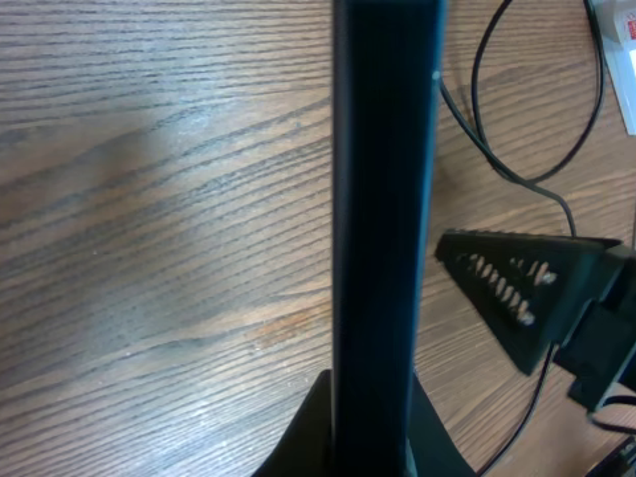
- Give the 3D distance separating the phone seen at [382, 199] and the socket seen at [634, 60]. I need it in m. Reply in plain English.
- Approximately 0.466 m.
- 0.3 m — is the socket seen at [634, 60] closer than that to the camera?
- No
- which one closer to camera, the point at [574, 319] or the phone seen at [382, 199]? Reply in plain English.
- The phone seen at [382, 199] is closest.
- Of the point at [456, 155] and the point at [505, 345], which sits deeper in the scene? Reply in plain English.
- The farther one is the point at [456, 155].
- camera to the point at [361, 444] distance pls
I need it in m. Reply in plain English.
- Around 0.061 m.
